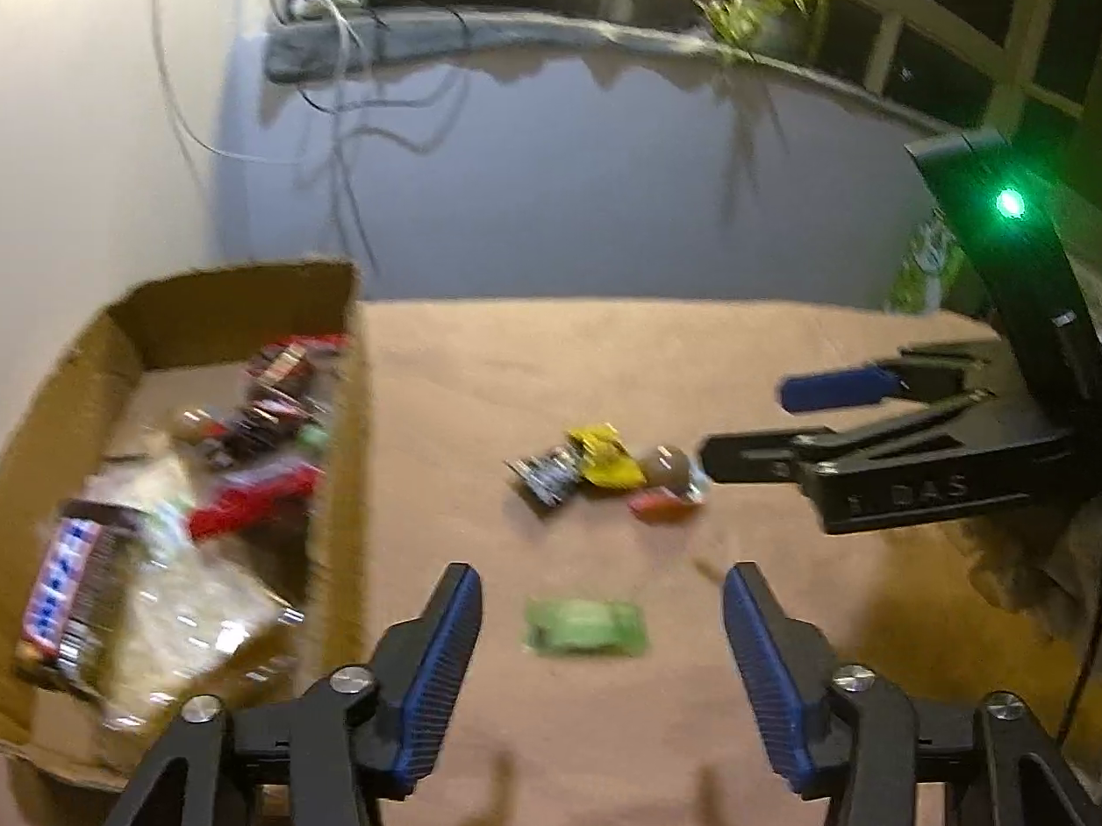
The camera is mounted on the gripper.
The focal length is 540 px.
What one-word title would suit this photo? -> Sorting
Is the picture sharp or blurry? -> The picture is rather blurry, especially around the wrapped items and the box.
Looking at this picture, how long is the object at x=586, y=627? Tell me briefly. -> About 0.047 m.
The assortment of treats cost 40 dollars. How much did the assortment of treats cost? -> The assortment of treats cost 40 dollars.
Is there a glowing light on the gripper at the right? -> Yes, there is.
